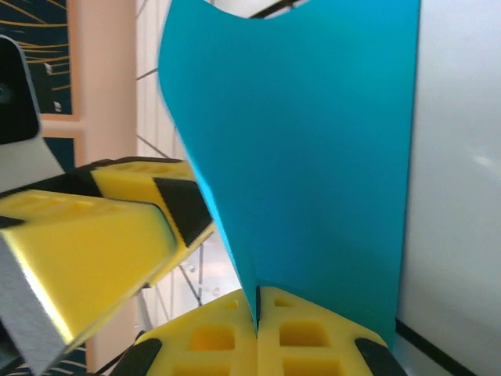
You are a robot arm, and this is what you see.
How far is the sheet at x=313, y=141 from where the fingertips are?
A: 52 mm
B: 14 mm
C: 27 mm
A: 52 mm
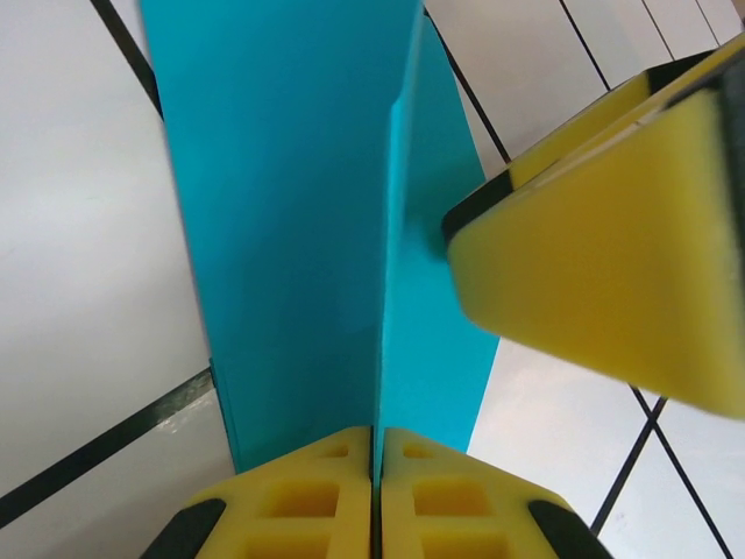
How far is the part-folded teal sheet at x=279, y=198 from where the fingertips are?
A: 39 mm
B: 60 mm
B: 60 mm
